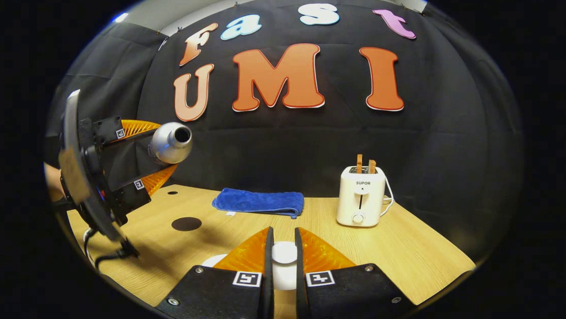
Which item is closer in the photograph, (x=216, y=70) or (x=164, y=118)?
(x=216, y=70)

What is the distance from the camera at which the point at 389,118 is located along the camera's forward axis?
1.529 feet

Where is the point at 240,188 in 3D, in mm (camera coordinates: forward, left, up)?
(694, 189, -145)

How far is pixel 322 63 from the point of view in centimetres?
48.3

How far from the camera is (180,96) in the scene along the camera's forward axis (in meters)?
0.670

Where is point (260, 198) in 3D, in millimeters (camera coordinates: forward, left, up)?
(592, 83, -167)

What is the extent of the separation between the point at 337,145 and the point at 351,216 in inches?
11.43

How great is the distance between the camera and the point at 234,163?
67.2 cm

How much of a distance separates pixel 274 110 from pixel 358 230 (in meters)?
0.527

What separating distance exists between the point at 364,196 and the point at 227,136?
22.27 inches

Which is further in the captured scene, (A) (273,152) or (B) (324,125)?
(A) (273,152)

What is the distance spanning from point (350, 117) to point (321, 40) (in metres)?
0.379

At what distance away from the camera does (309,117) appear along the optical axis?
55.1 centimetres

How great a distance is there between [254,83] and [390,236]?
72.8 centimetres

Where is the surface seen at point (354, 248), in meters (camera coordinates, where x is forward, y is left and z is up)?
(0.281, -0.158, -0.222)

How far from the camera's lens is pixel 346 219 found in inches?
14.92

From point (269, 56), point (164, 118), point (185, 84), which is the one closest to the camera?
point (269, 56)

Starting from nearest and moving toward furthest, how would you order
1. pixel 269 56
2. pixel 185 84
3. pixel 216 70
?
1. pixel 269 56
2. pixel 216 70
3. pixel 185 84

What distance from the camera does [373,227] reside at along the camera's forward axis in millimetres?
350

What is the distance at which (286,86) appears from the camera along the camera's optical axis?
1.770 ft

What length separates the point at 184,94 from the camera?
66.1 cm

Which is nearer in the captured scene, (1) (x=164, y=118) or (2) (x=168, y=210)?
(2) (x=168, y=210)

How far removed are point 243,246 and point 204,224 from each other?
388 mm
